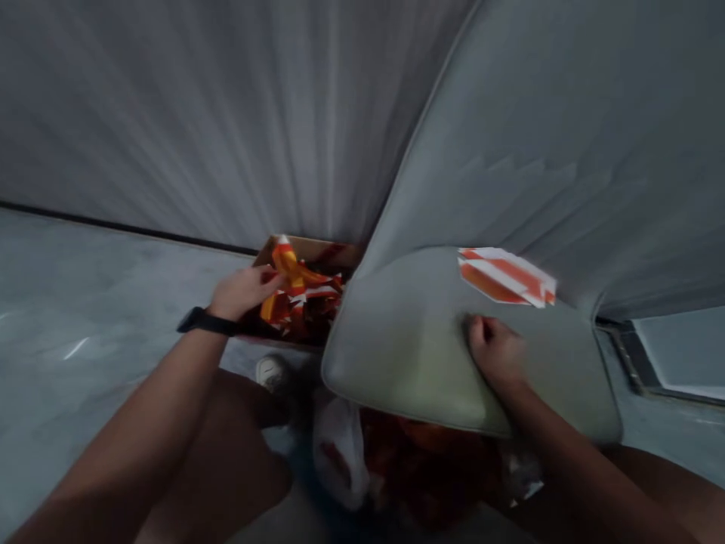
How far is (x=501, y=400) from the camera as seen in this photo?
359mm

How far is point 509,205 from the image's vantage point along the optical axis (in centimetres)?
42.7

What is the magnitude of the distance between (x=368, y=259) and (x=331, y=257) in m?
0.354

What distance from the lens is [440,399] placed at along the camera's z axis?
14.14 inches

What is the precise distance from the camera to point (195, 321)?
11.10 inches

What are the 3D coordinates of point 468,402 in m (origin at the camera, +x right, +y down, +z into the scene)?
(0.153, 0.254, 0.363)

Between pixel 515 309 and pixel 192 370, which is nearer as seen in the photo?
pixel 192 370

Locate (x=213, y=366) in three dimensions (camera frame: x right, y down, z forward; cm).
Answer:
(-18.9, 15.8, 28.1)

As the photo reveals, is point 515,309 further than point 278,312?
No

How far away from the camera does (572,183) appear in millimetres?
383

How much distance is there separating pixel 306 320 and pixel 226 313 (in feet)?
1.310

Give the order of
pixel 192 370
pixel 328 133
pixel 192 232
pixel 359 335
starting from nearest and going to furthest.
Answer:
pixel 192 370 < pixel 359 335 < pixel 328 133 < pixel 192 232

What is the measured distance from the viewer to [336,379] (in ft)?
1.187

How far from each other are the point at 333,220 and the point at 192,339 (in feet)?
1.710

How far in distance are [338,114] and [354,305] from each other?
439 mm

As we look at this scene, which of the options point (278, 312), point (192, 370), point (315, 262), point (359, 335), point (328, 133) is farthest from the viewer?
point (315, 262)

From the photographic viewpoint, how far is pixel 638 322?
98.8 centimetres

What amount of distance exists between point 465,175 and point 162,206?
94.6 centimetres

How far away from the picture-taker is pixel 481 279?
0.490m

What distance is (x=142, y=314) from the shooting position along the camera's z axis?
30.53 inches

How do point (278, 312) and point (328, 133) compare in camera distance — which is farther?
point (278, 312)

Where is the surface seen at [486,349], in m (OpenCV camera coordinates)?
(0.189, 0.158, 0.382)

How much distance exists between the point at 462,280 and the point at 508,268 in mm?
96
